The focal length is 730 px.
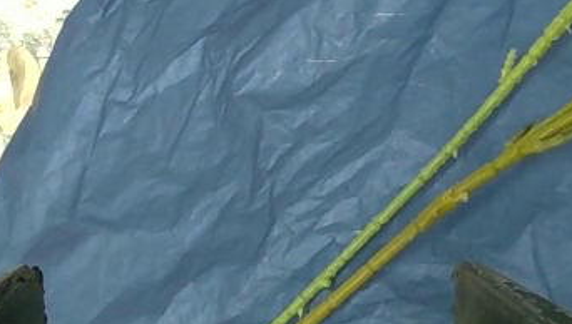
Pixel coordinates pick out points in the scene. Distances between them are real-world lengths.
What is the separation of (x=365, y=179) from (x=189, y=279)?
0.356ft

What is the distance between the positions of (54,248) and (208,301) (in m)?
0.129

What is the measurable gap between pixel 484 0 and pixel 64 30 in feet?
0.933

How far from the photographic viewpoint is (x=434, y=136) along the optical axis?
32.3 cm

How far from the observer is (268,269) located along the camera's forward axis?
0.347 meters

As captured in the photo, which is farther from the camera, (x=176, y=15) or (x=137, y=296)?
(x=176, y=15)

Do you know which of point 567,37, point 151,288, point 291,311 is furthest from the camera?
point 151,288

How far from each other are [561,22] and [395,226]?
106mm

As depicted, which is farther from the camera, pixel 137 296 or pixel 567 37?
pixel 137 296

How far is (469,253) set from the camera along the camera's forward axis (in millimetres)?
296

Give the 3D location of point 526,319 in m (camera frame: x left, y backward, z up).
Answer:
(-0.037, -0.112, -0.024)

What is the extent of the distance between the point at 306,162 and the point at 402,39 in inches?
2.92

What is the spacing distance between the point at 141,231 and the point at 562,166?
0.225m

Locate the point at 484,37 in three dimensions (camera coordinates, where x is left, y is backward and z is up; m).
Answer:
(-0.088, -0.329, 0.055)

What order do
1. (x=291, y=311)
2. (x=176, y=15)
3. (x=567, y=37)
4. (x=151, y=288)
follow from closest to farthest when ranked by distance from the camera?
(x=567, y=37), (x=291, y=311), (x=151, y=288), (x=176, y=15)

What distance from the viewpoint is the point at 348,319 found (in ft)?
1.031

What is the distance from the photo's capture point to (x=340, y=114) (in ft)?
1.159

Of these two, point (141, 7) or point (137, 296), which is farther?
point (141, 7)

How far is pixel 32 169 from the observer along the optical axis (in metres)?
0.459

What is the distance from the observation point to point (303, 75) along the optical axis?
0.369 m

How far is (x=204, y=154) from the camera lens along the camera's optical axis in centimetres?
39.7

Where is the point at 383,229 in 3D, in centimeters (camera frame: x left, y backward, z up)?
(-4.2, -31.8, -3.0)

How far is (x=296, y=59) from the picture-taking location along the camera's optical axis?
0.373m
